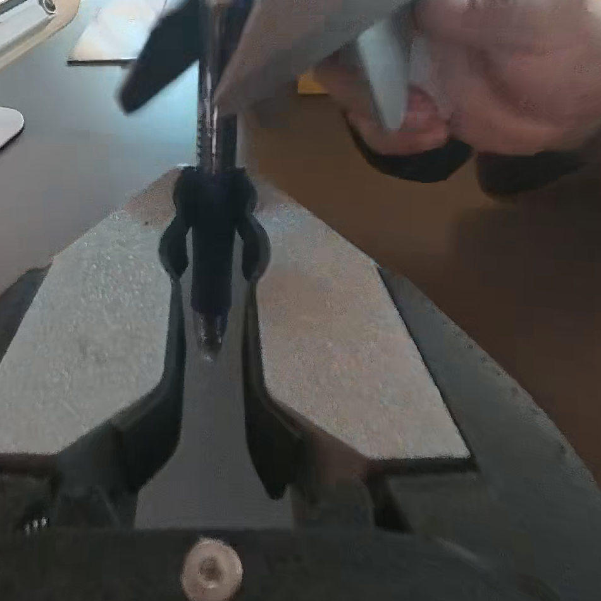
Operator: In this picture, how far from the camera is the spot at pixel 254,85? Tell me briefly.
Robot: Close to 0.104 m.
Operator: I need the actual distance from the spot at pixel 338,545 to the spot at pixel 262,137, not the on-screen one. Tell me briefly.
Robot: roughly 0.307 m
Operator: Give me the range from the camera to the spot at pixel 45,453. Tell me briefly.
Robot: Somewhere near 0.064 m.
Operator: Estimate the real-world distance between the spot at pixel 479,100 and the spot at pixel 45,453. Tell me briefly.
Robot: 0.193 m
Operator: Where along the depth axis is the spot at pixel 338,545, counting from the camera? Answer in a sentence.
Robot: It's 0.058 m away.
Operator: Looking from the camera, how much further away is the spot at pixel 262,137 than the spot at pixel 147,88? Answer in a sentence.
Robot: Depth difference is 0.216 m.
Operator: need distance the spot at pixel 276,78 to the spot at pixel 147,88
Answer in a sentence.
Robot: My estimate is 0.034 m.
